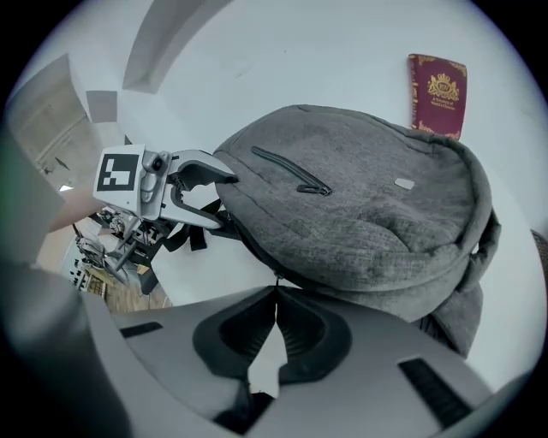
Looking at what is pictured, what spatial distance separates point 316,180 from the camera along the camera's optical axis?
0.511 feet

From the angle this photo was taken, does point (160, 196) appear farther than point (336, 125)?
No

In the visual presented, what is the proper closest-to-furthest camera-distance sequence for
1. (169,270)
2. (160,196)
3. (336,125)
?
1. (160,196)
2. (336,125)
3. (169,270)

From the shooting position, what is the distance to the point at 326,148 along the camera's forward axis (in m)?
0.169

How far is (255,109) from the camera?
1.351 ft

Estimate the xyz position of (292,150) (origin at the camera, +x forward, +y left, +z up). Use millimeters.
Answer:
(183, -26, 106)

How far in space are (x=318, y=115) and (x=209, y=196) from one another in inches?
11.95

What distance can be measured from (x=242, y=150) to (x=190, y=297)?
266 millimetres

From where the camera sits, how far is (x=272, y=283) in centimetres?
13.6

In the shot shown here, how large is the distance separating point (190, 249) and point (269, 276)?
0.181 metres

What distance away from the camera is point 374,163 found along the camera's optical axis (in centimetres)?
14.1

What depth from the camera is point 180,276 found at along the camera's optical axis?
19.0 cm

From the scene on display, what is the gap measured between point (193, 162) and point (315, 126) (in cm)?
20.5

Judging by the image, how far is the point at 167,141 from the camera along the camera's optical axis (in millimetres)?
568

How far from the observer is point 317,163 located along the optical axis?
0.163 metres

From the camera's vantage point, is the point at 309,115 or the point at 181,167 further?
the point at 309,115

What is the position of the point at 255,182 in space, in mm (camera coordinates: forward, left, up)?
(194, 31, 58)

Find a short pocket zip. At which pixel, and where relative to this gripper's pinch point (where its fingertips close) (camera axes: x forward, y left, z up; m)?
[290,171], offset (0.068, -0.028, 0.122)

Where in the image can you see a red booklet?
(439, 93)
